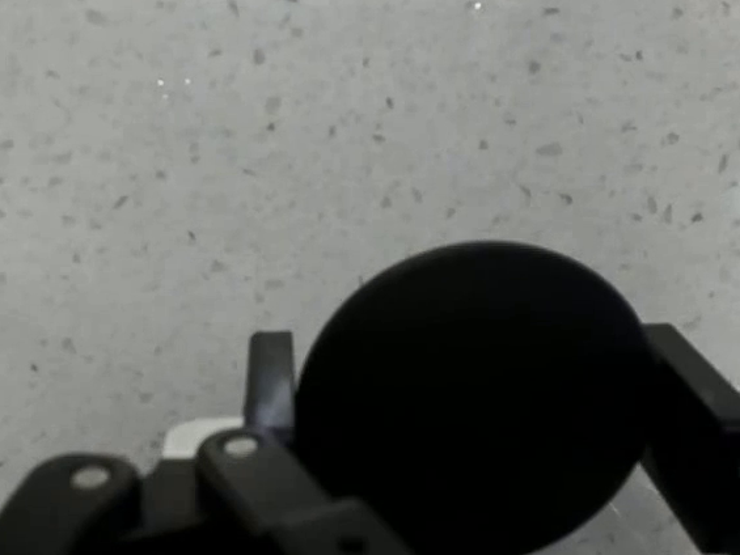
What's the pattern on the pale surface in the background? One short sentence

It's light grey with scattered darker grey flecks.

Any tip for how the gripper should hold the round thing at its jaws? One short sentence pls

Keep a steady, moderate grip on opposite sides so it doesn't slip or roll out.

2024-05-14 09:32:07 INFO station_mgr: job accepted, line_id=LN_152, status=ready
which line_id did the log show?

LN_152

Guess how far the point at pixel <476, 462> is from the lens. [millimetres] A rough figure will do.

153

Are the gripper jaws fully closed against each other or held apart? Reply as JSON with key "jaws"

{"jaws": "held apart"}

